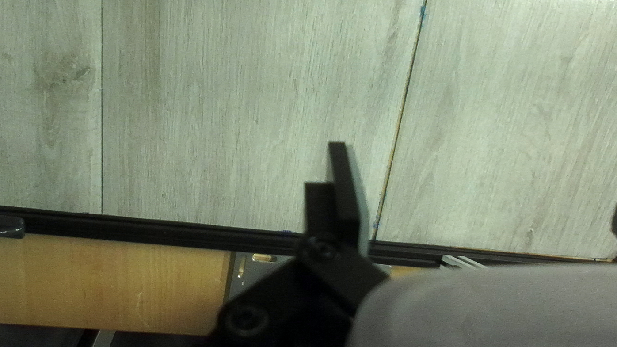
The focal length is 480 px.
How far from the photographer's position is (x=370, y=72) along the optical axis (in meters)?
0.486

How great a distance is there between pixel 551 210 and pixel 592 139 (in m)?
0.091

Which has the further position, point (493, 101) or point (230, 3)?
point (493, 101)

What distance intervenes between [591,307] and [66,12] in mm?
485

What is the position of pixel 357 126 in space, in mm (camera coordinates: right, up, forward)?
(52, 50, 506)

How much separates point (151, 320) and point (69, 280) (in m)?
0.106

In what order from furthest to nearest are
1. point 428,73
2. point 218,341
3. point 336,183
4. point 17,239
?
point 17,239
point 428,73
point 336,183
point 218,341

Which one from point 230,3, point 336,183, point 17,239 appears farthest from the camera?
point 17,239

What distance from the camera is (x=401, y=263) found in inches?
22.05

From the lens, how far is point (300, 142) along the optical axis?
507 millimetres

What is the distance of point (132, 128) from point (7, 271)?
234mm

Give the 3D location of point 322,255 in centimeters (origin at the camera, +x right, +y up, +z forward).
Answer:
(0.3, -1.8, 10.5)

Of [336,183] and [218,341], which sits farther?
[336,183]

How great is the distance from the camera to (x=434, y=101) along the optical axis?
502 mm

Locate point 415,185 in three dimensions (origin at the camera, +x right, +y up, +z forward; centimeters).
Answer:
(11.9, -1.4, 53.7)

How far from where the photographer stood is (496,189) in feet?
1.795

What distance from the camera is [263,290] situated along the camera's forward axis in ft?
0.337

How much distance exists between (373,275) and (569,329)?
3.7cm

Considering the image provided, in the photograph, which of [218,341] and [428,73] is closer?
[218,341]

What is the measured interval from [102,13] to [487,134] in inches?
16.19

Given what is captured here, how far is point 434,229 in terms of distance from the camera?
1.839 ft

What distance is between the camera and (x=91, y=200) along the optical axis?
0.512 m

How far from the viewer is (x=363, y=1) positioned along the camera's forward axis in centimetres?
45.9
